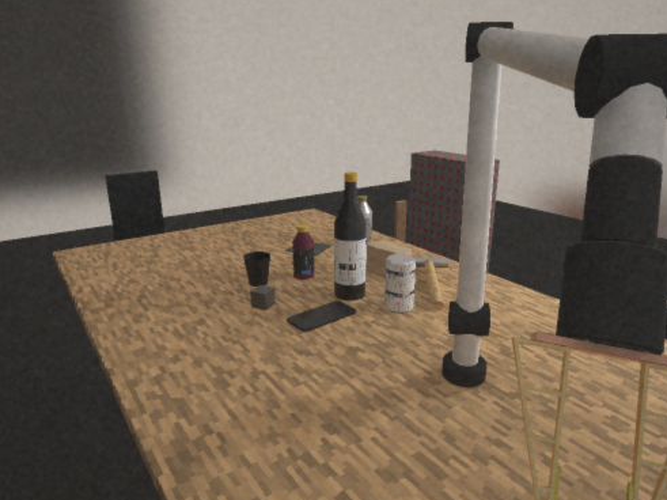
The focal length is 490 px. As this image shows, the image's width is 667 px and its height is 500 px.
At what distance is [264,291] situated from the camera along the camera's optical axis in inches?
44.91

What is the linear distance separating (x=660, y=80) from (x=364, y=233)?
84.2 centimetres

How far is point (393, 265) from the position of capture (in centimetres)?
108.9

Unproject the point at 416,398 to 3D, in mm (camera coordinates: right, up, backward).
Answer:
(137, -247, -820)

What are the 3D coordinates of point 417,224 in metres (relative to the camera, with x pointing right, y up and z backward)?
(0.487, 0.144, -2.860)

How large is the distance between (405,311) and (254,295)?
34.7 cm

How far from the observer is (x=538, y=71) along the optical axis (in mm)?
489

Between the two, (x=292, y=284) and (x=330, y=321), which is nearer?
(x=330, y=321)

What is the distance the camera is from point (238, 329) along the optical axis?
105.3 cm

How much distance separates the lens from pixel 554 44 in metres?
0.459

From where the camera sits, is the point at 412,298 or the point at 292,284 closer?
the point at 412,298

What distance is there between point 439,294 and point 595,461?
1.732 feet

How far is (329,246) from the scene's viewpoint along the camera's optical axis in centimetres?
156.9

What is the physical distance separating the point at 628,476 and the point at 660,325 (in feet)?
1.589

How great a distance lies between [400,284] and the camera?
1.097m

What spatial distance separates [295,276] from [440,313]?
40.6 centimetres

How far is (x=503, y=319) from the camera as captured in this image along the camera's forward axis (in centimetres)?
108.8

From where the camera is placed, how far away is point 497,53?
0.628 metres

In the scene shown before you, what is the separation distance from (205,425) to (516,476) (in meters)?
0.453

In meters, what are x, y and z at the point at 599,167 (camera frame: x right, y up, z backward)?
(0.180, 0.055, -0.333)
